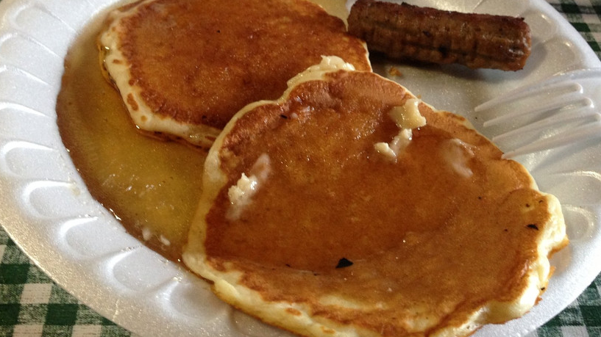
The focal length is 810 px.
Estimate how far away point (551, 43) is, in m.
0.329
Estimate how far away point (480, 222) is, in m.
0.260
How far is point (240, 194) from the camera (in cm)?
26.3
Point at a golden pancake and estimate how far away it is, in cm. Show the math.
Pixel: (369, 220)
Edges: (204, 182), (547, 261)
Size in pixels = √((547 - 204)² + (261 - 182)²) = 352 px
True size ≈ 11.3 cm
Depth = focal length × true size / size in pixels = 810 × 11.3 / 352 = 26.0 cm
